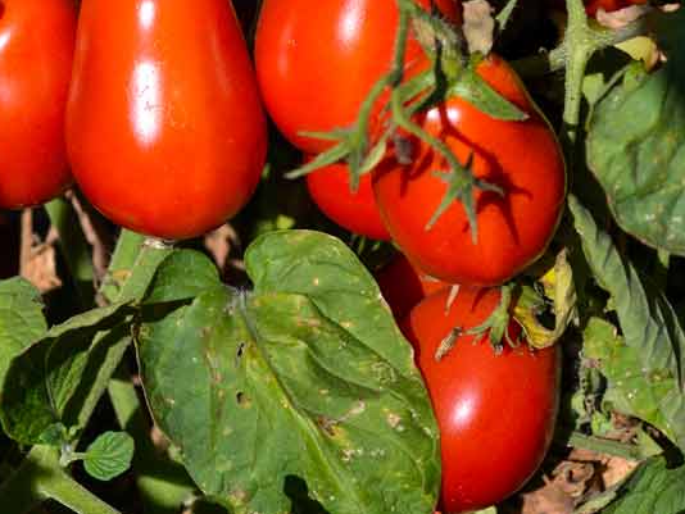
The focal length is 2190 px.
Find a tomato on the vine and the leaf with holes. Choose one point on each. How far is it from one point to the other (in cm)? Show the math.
Tomato on the vine: pixel (164, 98), depth: about 55.2 cm
Leaf with holes: pixel (289, 382), depth: about 58.2 cm
Offset in the image plane: about 8.2 cm
Depth offset = 58.2 - 55.2 = 3.0 cm
Total distance = sqrt(offset in the image plane^2 + depth offset^2) = sqrt(8.2^2 + 3.0^2) = 8.7 cm
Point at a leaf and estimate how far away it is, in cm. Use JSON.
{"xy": [647, 342], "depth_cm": 56.0}
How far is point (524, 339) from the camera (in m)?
0.60
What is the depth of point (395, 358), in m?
0.58
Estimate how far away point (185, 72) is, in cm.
55.1
